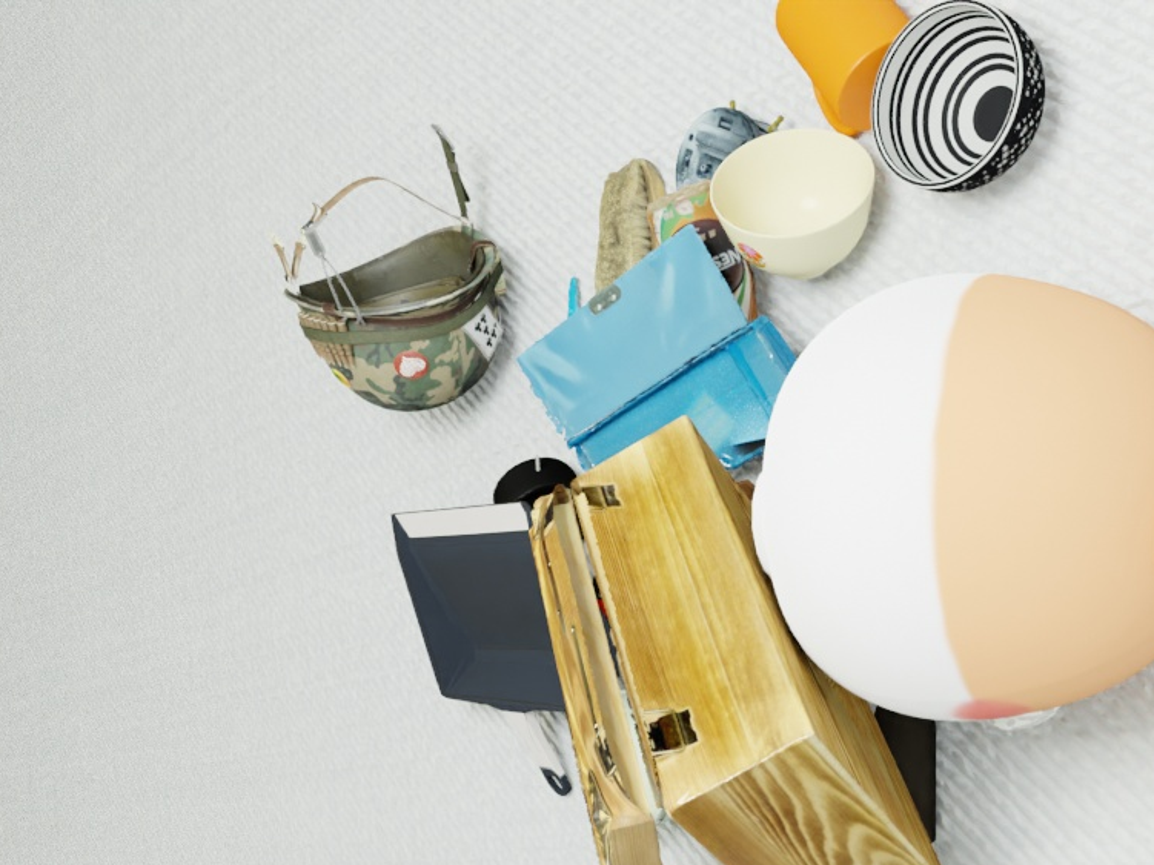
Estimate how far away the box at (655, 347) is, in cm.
109.3
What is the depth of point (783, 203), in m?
0.993
